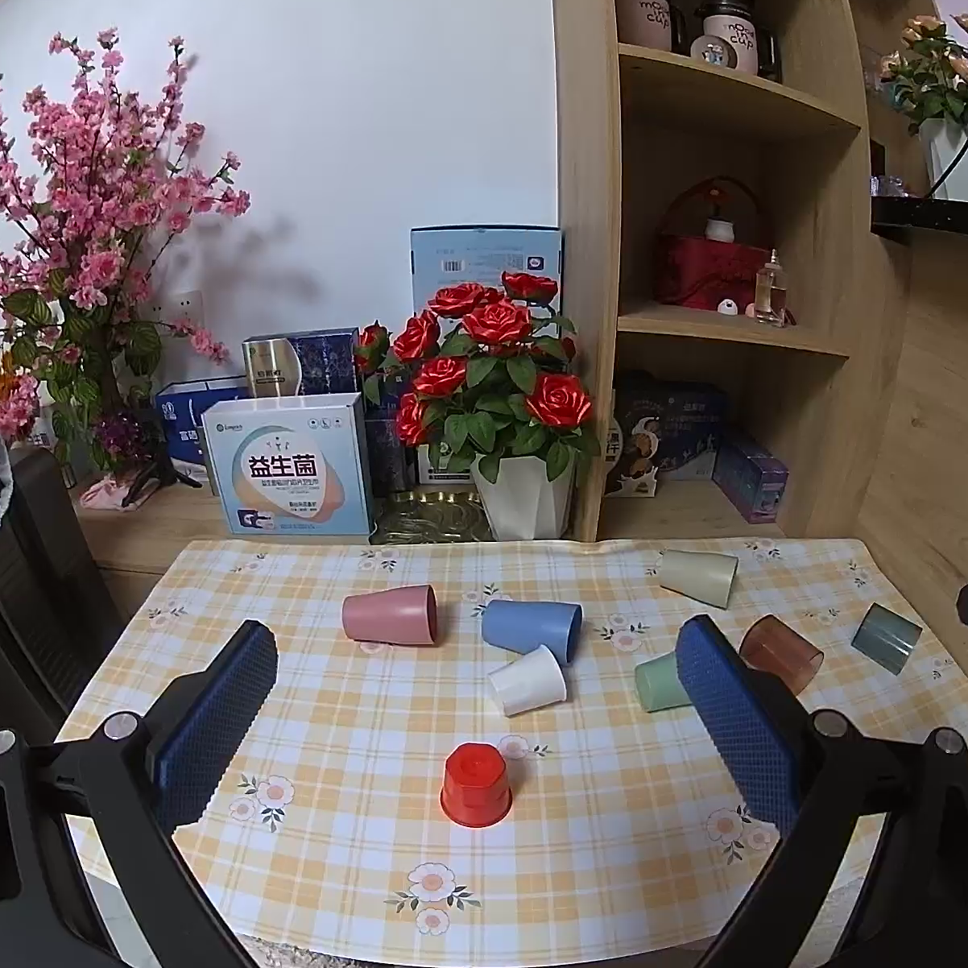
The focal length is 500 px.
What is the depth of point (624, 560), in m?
0.707
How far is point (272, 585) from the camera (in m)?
0.668
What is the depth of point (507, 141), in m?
0.785
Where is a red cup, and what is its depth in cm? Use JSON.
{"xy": [474, 792], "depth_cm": 33.8}
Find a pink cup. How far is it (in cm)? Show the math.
Position in the image: (403, 614)
Opposite edges: (389, 589), (389, 643)
Span in the image = 643 - 589 = 54 px
Physical span ~ 6.3 cm
Depth = focal length * physical span / span in the image = 500 * 6.3 / 54 = 58.3 cm
